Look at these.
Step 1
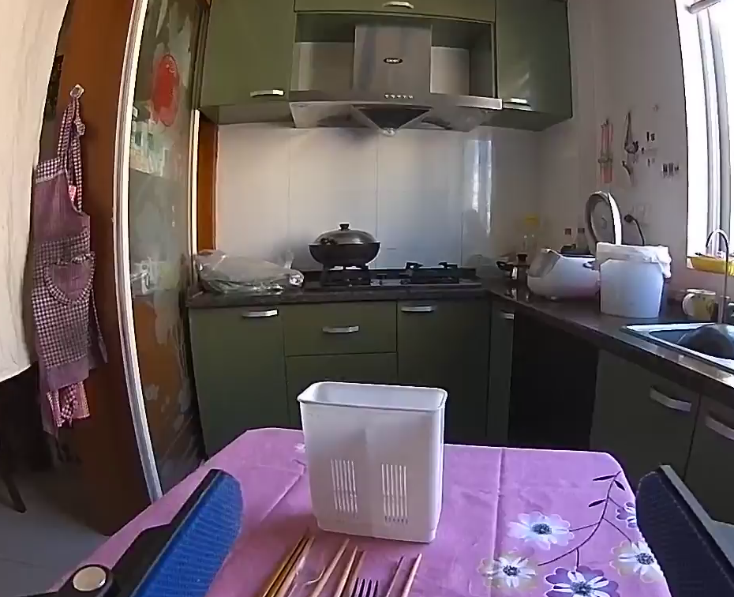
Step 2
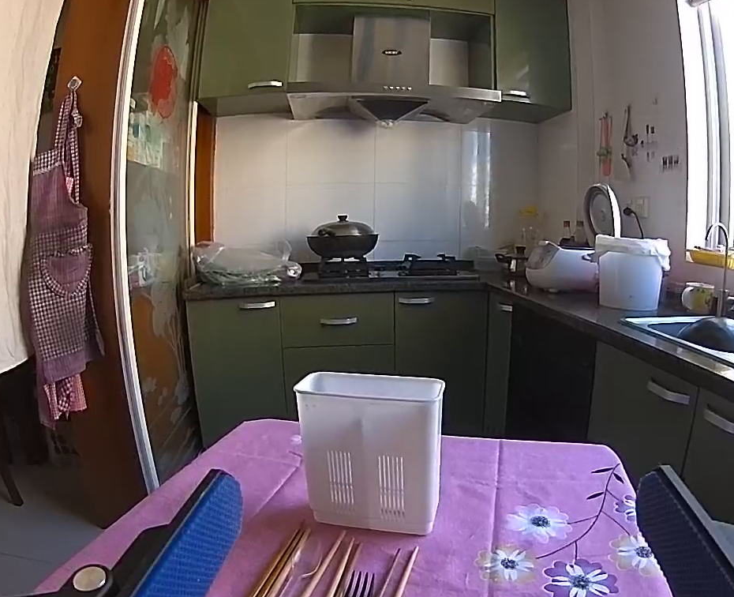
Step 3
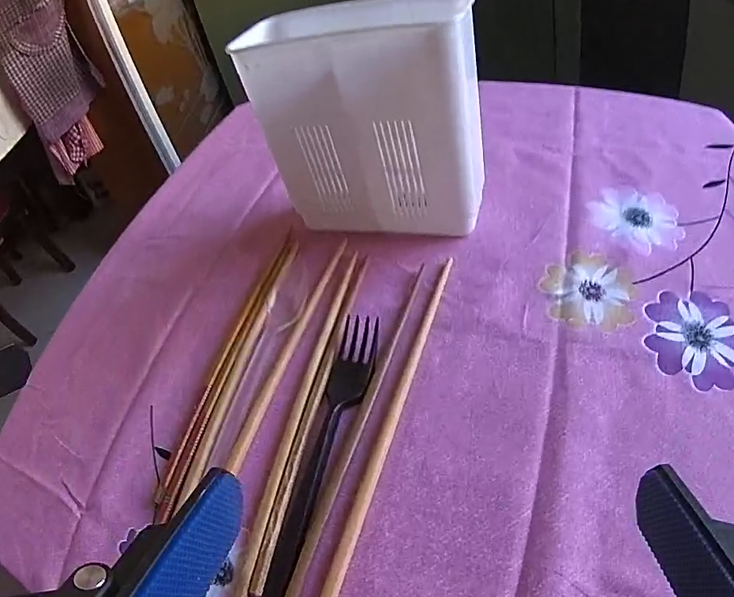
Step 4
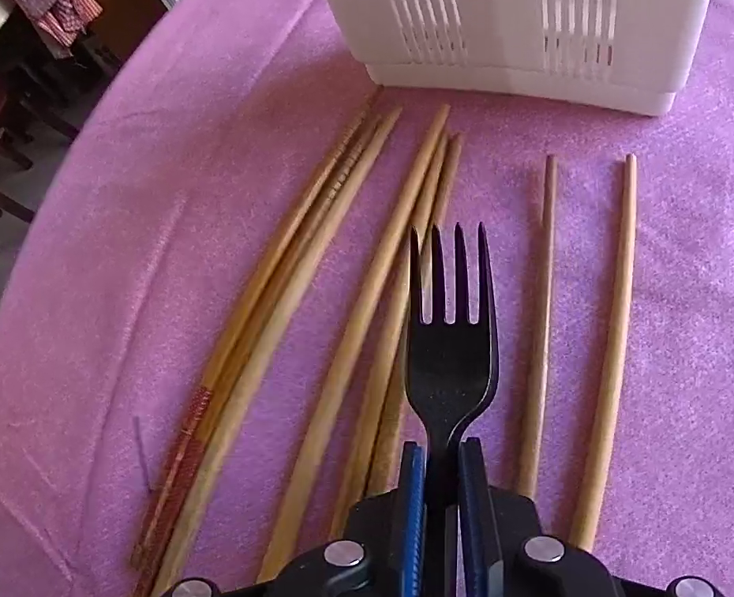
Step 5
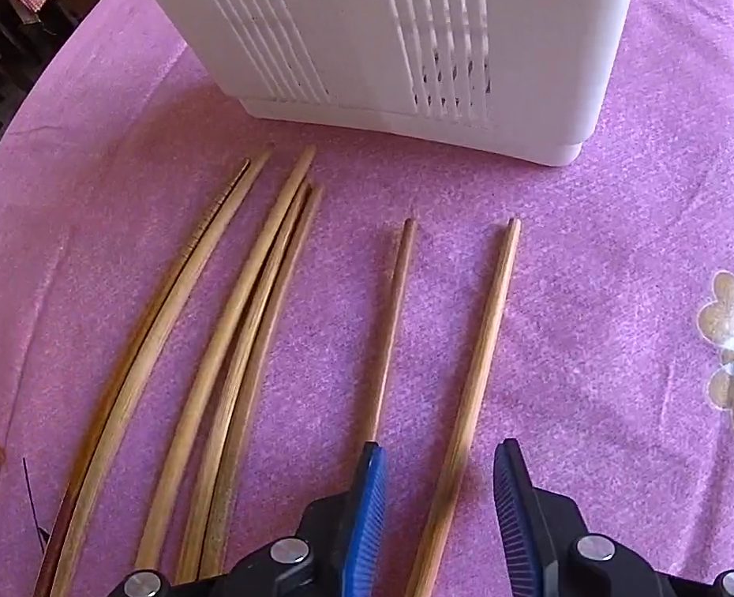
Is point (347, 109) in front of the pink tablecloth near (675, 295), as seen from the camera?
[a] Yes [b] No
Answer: b
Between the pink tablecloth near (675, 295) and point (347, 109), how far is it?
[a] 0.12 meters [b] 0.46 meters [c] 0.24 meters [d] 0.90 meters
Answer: a
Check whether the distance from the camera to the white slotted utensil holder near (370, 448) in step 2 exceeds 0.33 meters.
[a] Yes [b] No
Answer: a
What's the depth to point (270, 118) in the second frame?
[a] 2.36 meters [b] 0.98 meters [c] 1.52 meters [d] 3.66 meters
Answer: a
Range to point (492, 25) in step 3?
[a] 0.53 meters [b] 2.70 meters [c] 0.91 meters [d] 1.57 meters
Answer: d
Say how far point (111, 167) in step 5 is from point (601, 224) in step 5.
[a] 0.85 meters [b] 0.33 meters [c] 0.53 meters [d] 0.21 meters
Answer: d
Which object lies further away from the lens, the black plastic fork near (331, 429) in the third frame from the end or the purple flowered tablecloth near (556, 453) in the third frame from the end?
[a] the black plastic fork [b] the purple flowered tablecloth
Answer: a
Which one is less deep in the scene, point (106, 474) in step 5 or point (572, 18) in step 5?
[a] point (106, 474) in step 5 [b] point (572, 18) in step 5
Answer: b
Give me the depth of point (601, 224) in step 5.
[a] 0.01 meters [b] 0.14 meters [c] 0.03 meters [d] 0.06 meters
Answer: b
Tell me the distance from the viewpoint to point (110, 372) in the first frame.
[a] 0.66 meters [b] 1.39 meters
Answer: b
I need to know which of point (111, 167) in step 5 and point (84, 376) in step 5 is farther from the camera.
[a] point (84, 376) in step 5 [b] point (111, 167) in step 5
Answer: b
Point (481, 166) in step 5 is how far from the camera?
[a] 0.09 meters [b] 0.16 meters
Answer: b
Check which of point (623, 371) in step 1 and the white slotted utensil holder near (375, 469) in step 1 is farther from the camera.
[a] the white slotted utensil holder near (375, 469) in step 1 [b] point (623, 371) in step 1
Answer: b
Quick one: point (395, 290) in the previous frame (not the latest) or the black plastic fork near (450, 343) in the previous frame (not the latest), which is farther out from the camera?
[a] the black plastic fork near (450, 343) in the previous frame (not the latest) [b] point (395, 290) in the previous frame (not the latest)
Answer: b
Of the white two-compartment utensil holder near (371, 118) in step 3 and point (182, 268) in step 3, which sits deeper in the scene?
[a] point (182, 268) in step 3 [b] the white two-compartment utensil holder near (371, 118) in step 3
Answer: a
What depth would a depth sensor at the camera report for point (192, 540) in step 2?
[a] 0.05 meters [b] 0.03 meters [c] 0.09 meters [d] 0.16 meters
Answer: c
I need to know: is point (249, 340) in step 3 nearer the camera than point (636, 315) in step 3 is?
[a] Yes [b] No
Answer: b
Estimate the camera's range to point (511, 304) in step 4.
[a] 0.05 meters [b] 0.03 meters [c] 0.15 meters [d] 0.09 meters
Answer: c
